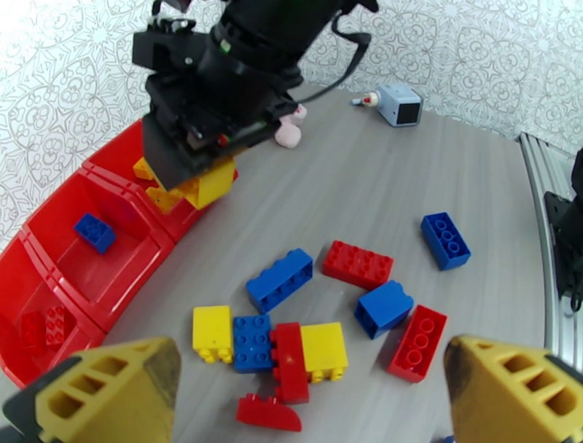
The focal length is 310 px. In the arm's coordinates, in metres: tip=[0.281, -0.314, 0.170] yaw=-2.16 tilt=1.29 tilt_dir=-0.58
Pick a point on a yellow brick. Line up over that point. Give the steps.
Yellow brick: at (213, 329)
Spot straight below the gripper: (309, 418)
Offset right in the image ≈ -0.078 m
Offset up in the image ≈ 0.066 m
Image right, in the arm's axes = (cos(yaw), sin(yaw)) = (cos(-2.16), sin(-2.16)) = (-0.556, -0.831)
Image up, in the arm's axes = (-sin(yaw), cos(yaw)) = (0.831, -0.556)
Move = offset right × image right + offset up × image up = -0.078 × (-0.556, -0.831) + 0.066 × (0.831, -0.556) = (0.098, 0.028) m
Goal = tip + move = (0.281, -0.314) + (0.098, 0.028) = (0.379, -0.286) m
Length of the move = √(0.098² + 0.028²) = 0.102 m
Lined up before moving (within 0.02 m)? 0.102 ≥ 0.02, so no
